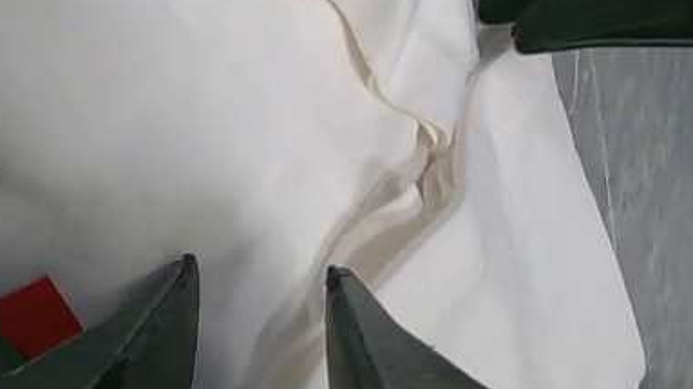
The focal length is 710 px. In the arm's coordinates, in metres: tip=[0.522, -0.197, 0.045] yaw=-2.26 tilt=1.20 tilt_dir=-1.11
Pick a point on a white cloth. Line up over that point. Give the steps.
White cloth: pixel (120, 15)
Where the gripper would land: (210, 280)
Error right in the image ≈ -0.028 m
Error up in the image ≈ 0.053 m
Image right, in the arm's axes = (cos(yaw), sin(yaw)) = (cos(-2.26), sin(-2.26)) = (-0.636, -0.772)
Image up, in the arm's axes = (-sin(yaw), cos(yaw)) = (0.772, -0.636)
Move = error right · image right + error up · image up = -0.028 · (-0.636, -0.772) + 0.053 · (0.772, -0.636) = (0.059, -0.012) m
Target = tip + move = (0.522, -0.197) + (0.059, -0.012) = (0.581, -0.209) m
Length of the move = √(0.059² + (-0.012)²) = 0.060 m
Lined up before the move (within 0.02 m)? 0.060 ≥ 0.02, so no
